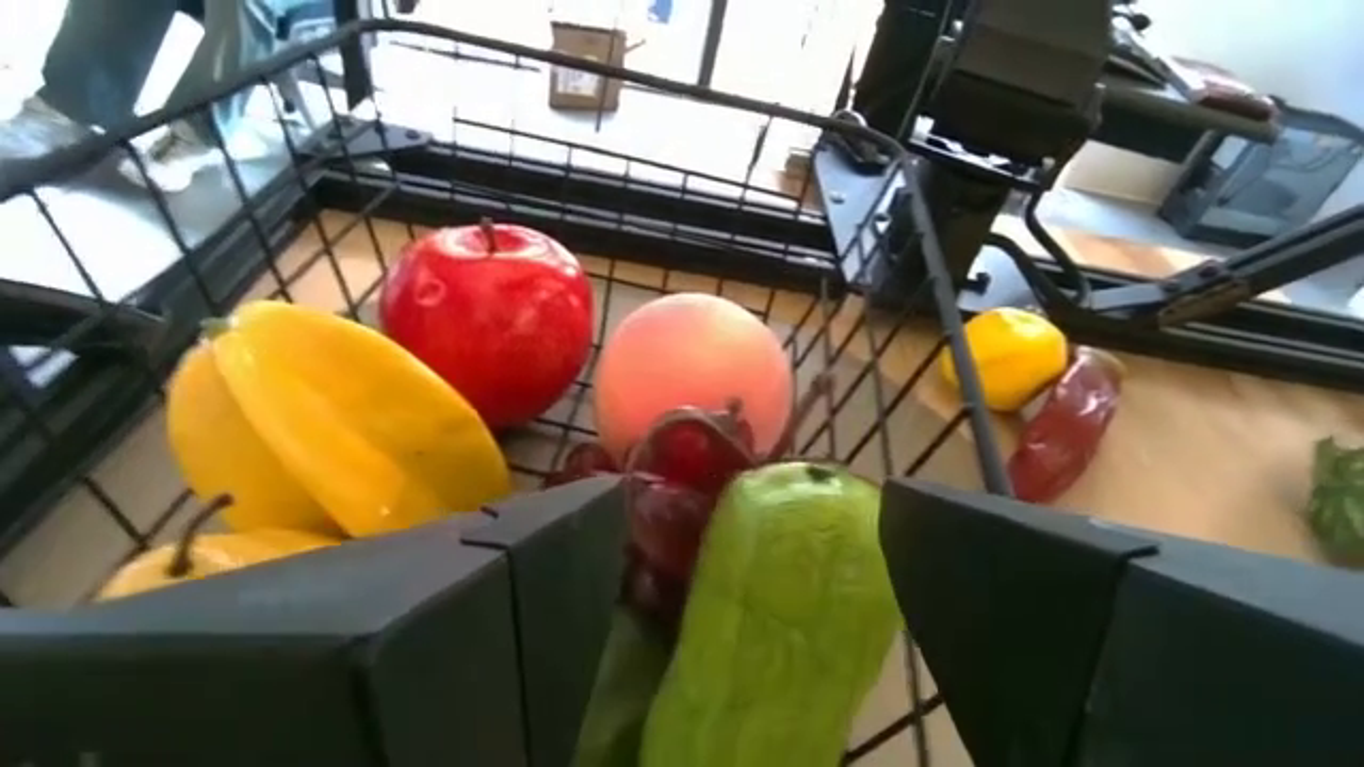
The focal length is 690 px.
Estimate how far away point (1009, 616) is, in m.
0.079
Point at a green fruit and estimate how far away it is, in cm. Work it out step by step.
Pixel: (793, 616)
Opposite edges: (689, 601), (882, 661)
Span in the image = sqrt((882 - 689)^2 + (661 - 601)^2) = 202 px
True span ≈ 4.1 cm
Distance from the camera = focal length * true span / span in the image = 690 * 4.1 / 202 = 14.0 cm
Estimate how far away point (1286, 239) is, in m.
0.398
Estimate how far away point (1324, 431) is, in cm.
41.5
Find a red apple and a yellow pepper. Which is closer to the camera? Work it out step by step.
Red apple: at (484, 299), depth ≈ 25.2 cm
Yellow pepper: at (1015, 341), depth ≈ 33.9 cm
Compare the depths: 25.2 < 33.9
Closer: red apple
